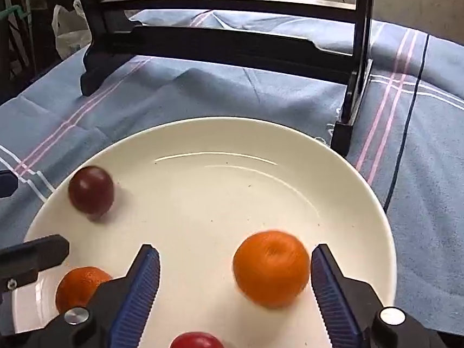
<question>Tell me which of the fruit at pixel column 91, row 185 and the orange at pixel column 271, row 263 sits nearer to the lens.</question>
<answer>orange</answer>
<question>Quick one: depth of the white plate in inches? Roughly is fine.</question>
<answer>11</answer>
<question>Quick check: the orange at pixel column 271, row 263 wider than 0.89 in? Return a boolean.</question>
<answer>true</answer>
